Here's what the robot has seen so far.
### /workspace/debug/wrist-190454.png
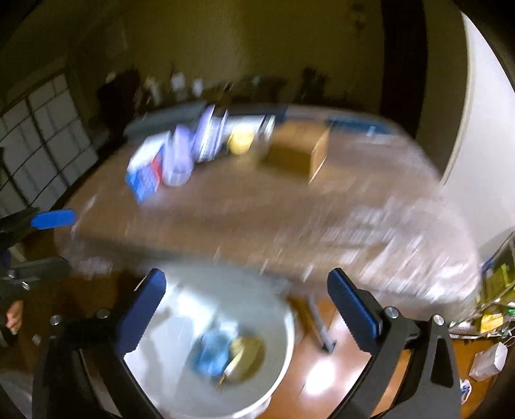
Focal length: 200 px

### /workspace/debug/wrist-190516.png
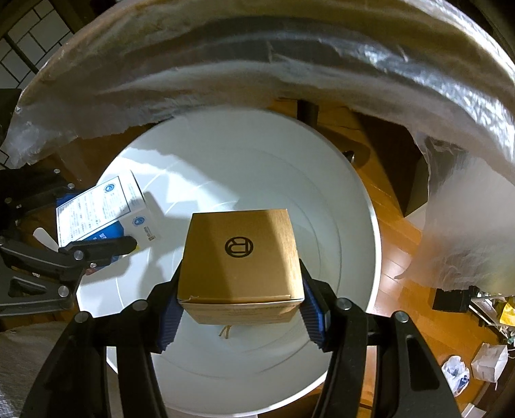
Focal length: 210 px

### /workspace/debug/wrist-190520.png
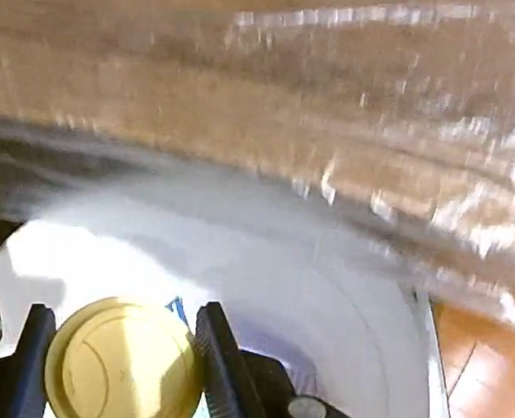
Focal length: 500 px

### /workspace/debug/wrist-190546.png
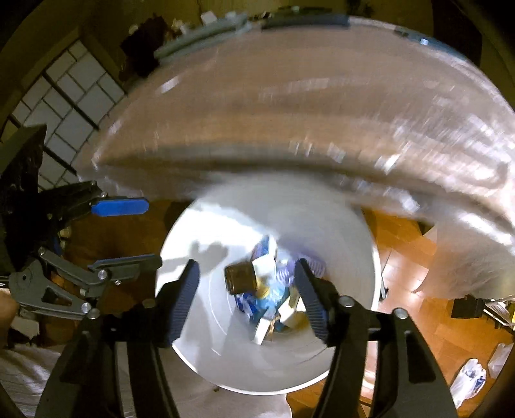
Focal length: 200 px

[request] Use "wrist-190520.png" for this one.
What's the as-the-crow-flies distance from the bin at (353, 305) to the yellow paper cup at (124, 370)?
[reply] 19.3 cm
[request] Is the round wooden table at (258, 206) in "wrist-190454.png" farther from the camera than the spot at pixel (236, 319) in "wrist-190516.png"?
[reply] Yes
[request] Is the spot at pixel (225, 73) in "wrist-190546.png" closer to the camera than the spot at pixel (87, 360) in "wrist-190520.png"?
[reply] No
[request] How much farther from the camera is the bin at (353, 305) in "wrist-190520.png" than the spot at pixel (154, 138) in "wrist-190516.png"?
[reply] 8.1 cm
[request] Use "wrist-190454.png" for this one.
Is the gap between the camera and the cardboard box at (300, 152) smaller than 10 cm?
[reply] No
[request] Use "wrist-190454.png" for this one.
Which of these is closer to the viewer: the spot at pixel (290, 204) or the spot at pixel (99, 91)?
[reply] The spot at pixel (290, 204)
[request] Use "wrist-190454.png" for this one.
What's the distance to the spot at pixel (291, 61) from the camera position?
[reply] 134.5 cm
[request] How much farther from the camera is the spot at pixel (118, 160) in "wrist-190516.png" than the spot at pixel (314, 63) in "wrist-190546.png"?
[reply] 5.2 cm
